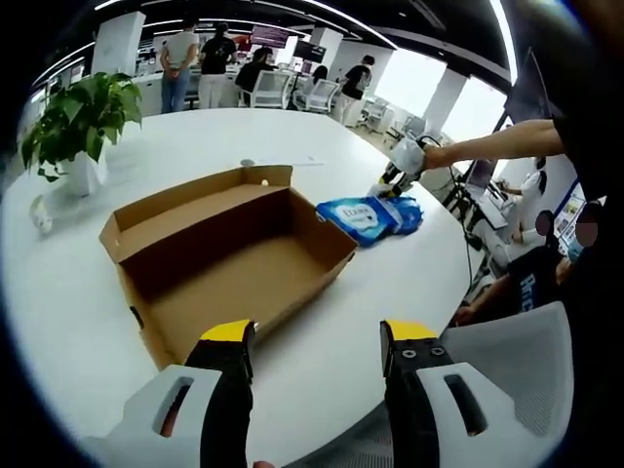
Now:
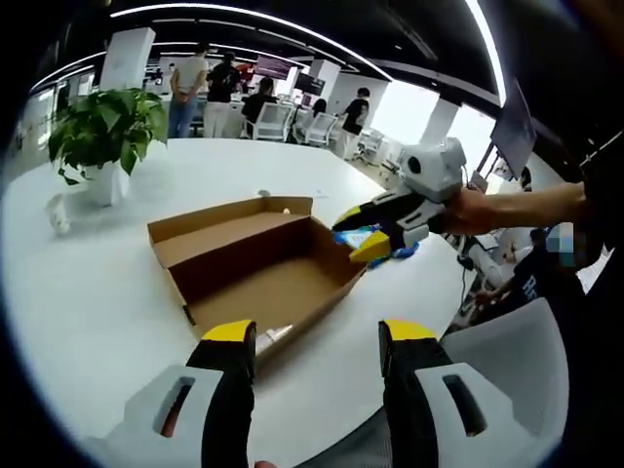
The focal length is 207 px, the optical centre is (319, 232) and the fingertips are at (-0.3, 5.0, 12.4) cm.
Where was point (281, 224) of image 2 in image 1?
[255, 198]
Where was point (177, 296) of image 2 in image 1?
[128, 294]
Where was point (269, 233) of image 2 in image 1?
[242, 208]
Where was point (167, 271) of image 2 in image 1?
[118, 266]
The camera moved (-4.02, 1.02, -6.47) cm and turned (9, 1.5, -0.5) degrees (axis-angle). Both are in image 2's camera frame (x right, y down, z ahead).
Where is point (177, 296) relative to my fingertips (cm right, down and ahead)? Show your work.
Same point in image 1: (128, 294)
Lens distortion: too large to triangulate
Depth ≈ 19.3 cm
Right of the camera ≈ -16.7 cm
Down from the camera ≈ 7.6 cm
Offset = (right, down, depth) − fingertips = (-16.7, 7.6, 19.3) − (-0.3, 5.0, 12.4) = (-16.4, 2.6, 6.9) cm
Would the fingertips close on that exact spot? no
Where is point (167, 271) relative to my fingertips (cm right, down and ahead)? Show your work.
Same point in image 1: (118, 266)
Lens distortion: too large to triangulate
Depth ≈ 20.5 cm
Right of the camera ≈ -19.2 cm
Down from the camera ≈ 4.9 cm
Offset = (right, down, depth) − fingertips = (-19.2, 4.9, 20.5) − (-0.3, 5.0, 12.4) = (-18.9, -0.1, 8.1) cm
Would the fingertips close on that exact spot? no
